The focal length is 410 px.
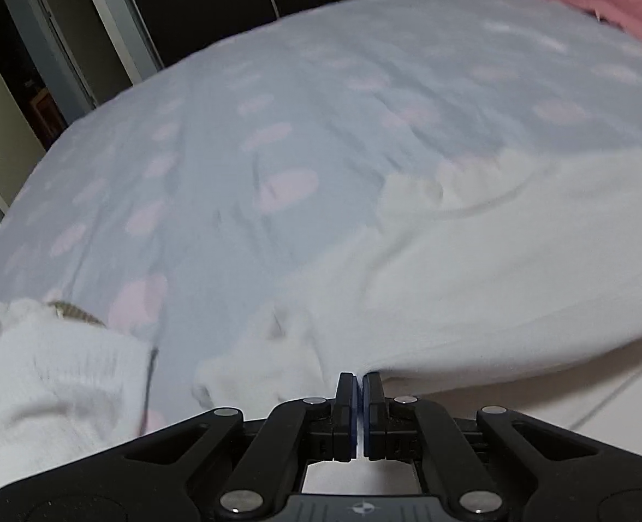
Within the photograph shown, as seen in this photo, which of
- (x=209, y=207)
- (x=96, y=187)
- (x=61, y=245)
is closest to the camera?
(x=209, y=207)

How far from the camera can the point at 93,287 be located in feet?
1.335

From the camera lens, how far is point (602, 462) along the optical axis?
0.056m

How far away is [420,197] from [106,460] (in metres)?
0.293

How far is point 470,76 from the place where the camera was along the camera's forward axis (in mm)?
501

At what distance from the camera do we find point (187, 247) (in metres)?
0.393

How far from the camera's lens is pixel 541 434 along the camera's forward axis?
0.077 m

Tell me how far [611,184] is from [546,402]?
0.214 metres

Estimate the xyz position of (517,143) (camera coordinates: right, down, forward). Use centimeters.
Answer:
(19.2, -12.0, 36.2)

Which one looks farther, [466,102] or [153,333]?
[466,102]

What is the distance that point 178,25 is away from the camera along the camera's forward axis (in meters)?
1.964

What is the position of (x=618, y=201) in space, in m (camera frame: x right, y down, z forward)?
(0.239, -0.053, 0.264)

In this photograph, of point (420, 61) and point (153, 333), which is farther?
point (420, 61)

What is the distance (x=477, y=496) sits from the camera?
57mm

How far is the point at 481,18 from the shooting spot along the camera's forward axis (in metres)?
0.709

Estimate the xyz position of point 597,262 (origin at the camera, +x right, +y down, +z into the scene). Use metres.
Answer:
(0.185, -0.002, 0.229)

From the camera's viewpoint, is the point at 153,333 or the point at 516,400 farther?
the point at 153,333

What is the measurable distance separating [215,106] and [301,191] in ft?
1.328

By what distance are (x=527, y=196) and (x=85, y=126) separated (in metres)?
1.262

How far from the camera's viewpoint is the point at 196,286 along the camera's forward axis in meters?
0.345

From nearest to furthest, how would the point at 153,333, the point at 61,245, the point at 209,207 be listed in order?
the point at 153,333 < the point at 209,207 < the point at 61,245

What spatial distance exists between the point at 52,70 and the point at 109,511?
13.638ft

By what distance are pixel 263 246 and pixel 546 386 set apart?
25.2 centimetres
